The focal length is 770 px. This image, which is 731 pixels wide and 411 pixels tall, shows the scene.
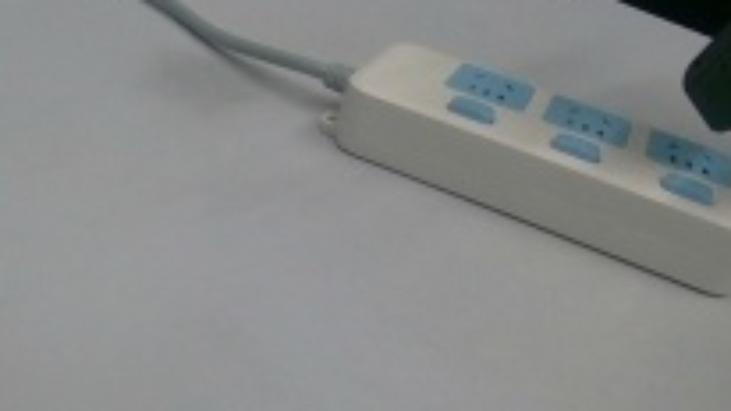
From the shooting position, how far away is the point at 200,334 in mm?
213

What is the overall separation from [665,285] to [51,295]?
215 millimetres

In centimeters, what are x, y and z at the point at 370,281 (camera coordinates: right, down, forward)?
(0.1, 2.5, 25.3)

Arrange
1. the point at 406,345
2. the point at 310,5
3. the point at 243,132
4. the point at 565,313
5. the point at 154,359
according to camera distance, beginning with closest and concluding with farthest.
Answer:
the point at 154,359 < the point at 406,345 < the point at 565,313 < the point at 243,132 < the point at 310,5

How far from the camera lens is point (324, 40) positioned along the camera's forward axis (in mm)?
426

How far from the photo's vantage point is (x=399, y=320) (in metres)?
0.24

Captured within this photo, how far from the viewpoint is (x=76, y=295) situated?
0.22 meters

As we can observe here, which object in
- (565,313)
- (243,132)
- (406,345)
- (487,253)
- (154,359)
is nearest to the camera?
(154,359)

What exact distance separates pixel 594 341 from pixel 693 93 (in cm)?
9.3

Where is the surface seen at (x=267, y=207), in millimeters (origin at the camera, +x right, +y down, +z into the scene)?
(-35, 1, 277)

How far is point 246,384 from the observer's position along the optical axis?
201mm

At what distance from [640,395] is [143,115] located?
213mm

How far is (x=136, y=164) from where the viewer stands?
281 mm

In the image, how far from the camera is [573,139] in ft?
1.01

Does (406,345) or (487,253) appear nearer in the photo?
(406,345)

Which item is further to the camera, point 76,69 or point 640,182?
point 76,69

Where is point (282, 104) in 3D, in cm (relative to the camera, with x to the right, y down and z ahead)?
(-3.8, -4.4, 34.9)

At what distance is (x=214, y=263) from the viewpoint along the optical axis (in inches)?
9.55

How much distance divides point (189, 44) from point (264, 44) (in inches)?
1.48

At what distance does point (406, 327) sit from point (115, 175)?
11.9 centimetres

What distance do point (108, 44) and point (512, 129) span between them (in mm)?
191

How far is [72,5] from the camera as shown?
393mm

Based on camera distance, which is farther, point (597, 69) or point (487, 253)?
point (597, 69)
